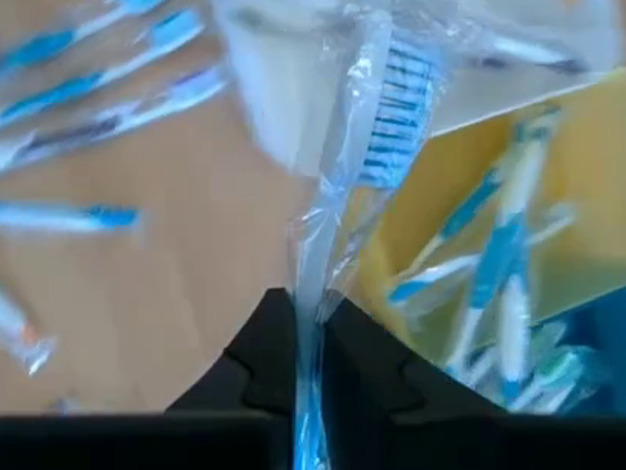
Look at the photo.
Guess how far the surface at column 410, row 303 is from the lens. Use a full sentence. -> The camera depth at the surface at column 410, row 303 is 277 mm.
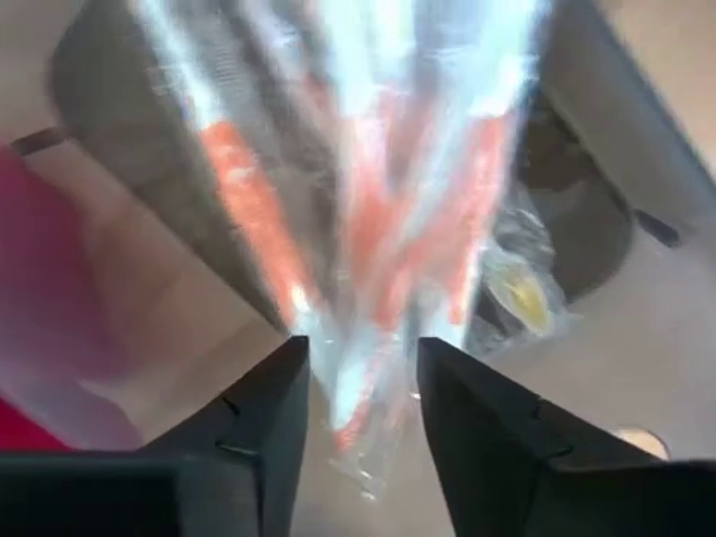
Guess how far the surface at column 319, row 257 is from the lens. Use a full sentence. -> The camera depth at the surface at column 319, row 257 is 116 mm.
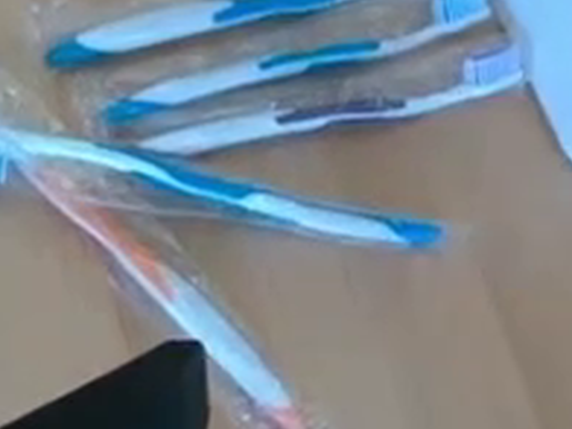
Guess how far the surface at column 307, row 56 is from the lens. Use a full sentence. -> The camera depth at the surface at column 307, row 56 is 367 mm.
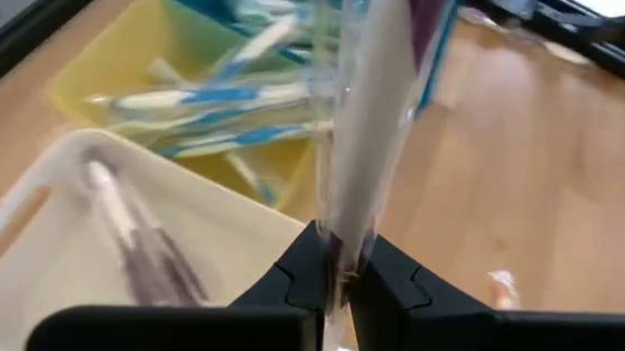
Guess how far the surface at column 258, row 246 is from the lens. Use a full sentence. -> The camera depth at the surface at column 258, row 246 is 266 mm.
